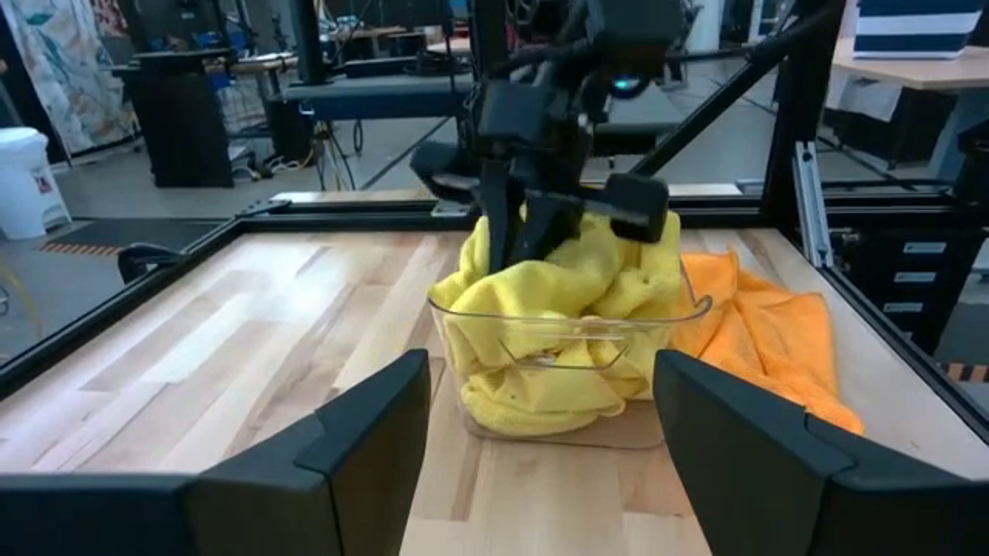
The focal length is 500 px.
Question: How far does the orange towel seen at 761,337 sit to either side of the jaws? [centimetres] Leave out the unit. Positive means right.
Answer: +20

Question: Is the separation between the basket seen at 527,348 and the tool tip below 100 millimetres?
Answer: No.

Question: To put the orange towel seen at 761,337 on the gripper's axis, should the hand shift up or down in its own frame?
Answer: down

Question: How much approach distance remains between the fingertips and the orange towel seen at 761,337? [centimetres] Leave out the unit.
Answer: 26

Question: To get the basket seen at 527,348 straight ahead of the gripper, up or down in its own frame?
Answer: down

